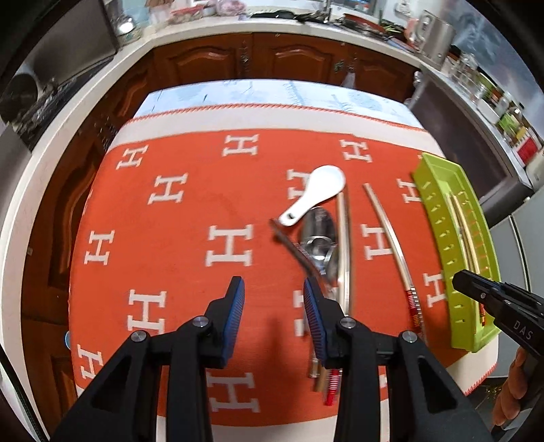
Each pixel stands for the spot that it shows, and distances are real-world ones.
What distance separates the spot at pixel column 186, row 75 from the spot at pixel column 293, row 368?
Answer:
88.8 centimeters
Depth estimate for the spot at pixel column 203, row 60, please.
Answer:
53.5 centimeters
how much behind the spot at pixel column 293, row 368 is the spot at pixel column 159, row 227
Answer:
5.0 centimeters
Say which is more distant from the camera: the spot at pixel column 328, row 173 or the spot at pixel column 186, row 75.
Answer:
The spot at pixel column 186, row 75
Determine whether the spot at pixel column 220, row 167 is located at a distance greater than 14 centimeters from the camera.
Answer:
Yes
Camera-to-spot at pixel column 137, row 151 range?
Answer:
26.7 centimeters
